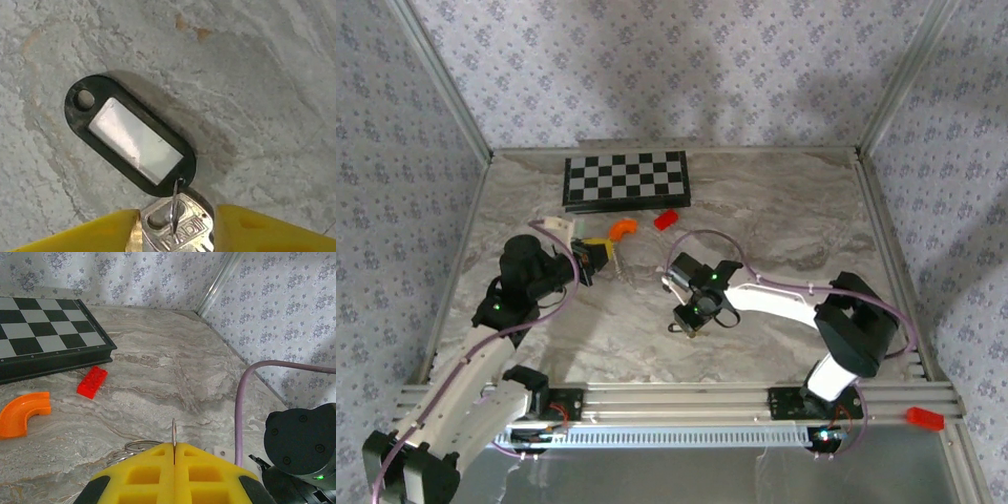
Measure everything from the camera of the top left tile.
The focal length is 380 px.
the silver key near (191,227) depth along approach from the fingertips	2.6 centimeters.
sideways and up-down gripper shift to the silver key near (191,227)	Right 0.5 centimeters; down 2.8 centimeters.
